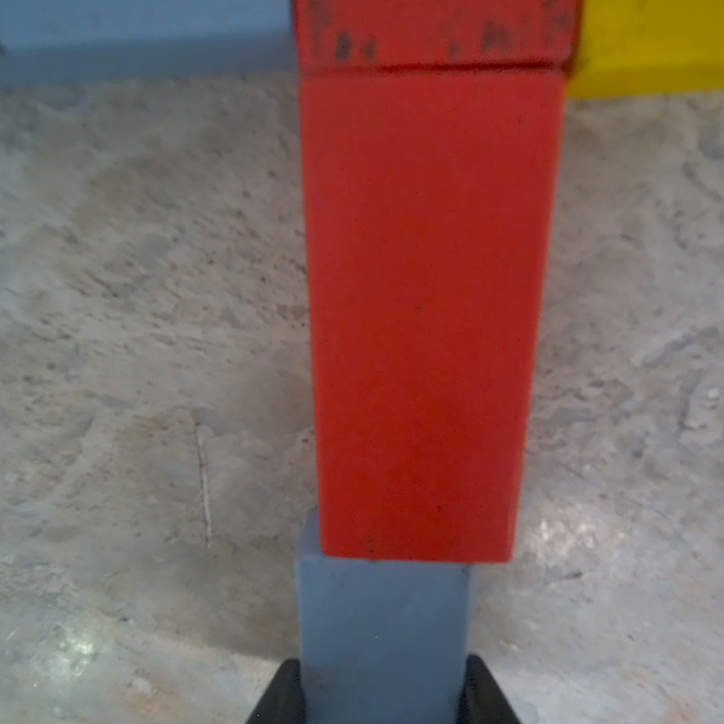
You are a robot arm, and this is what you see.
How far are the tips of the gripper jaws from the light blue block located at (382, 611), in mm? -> 26
